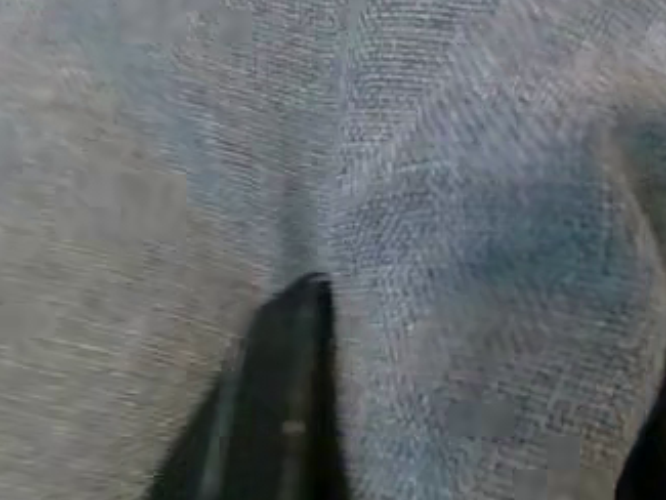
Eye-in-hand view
(1) Is the spot at (427,376) more than 3 cm from where the picture was taken?
Solution: yes
(2) What is the distance between the camera and the spot at (658,109)?
Solution: about 7 cm
(3) how far away is the spot at (216,207) from the spot at (427,376)
Solution: about 5 cm
